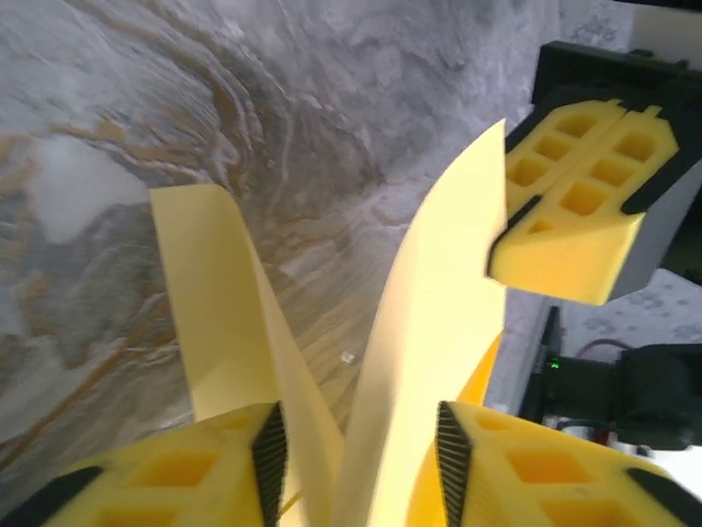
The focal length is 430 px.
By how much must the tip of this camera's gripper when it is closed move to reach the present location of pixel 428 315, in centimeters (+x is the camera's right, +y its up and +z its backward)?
(1.6, 2.3, -1.1)

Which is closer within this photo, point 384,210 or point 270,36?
point 270,36

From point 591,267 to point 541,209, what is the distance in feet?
0.07

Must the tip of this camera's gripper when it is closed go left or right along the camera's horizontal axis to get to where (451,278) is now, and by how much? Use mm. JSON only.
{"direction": "right", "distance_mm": 22}

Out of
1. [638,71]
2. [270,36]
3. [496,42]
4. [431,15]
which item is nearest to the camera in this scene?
[270,36]

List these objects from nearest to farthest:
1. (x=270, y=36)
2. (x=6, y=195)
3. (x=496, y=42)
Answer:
1. (x=6, y=195)
2. (x=270, y=36)
3. (x=496, y=42)

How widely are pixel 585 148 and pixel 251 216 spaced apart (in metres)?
0.10

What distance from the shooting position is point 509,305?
13.80 inches

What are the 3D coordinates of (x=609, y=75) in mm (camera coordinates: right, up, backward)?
(89, 67, -150)

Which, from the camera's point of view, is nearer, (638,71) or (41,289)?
(41,289)

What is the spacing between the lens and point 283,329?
0.12 m

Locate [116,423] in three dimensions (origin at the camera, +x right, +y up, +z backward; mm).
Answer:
(-50, -33, -88)

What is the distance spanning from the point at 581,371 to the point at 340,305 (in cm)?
36.3

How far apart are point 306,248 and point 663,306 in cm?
73.0

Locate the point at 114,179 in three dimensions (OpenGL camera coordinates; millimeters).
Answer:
(-49, 17, -87)

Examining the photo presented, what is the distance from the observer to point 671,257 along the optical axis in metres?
0.16

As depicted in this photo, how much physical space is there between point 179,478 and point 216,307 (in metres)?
0.04

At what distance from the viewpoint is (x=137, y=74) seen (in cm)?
9.0

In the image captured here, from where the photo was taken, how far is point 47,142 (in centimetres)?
7.7

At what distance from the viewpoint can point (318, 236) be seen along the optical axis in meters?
0.14

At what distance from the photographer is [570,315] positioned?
745mm

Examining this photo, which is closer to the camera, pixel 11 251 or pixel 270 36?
pixel 11 251

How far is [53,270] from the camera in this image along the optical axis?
3.07 inches

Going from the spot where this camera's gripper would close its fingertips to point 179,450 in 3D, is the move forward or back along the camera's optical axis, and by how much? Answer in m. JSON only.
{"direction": "back", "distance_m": 0.024}

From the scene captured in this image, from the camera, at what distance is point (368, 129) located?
165 millimetres

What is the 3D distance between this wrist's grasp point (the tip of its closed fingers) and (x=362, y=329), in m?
0.07

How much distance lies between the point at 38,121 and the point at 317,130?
0.262 ft
